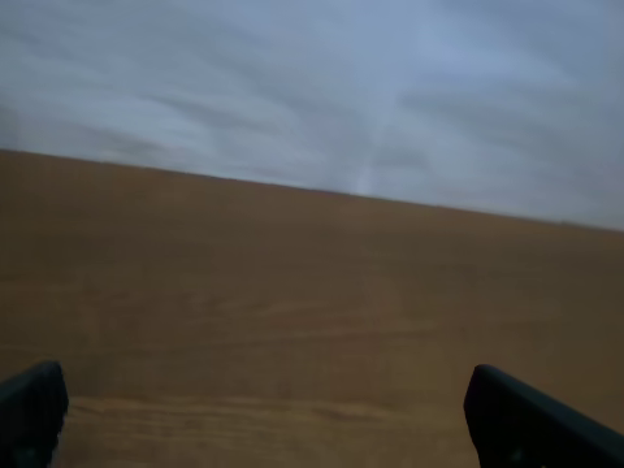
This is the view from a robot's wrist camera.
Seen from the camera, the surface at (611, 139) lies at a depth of 72.0 centimetres.
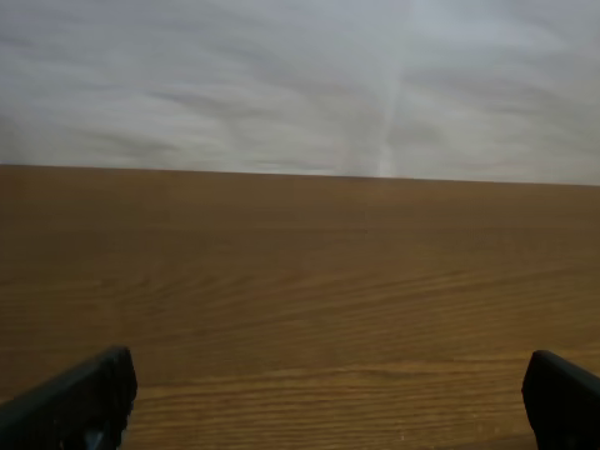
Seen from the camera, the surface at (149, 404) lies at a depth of 28.2 centimetres.
